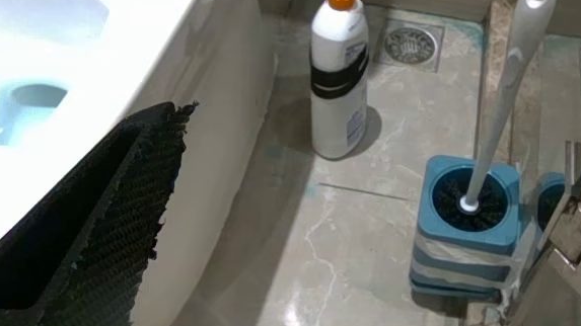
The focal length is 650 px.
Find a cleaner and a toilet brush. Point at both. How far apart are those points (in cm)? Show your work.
Cleaner: at (340, 29), depth ≈ 72.1 cm
Toilet brush: at (470, 227), depth ≈ 65.7 cm
Difference in the image plane ≈ 25.1 cm
Depth difference = 72.1 − 65.7 = 6.4 cm
Total distance = √(difference in the image plane² + depth difference²) = √(25.1² + 6.4²) = 25.9 cm
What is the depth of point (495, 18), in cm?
101.9
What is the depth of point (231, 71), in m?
0.740
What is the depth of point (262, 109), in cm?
91.3
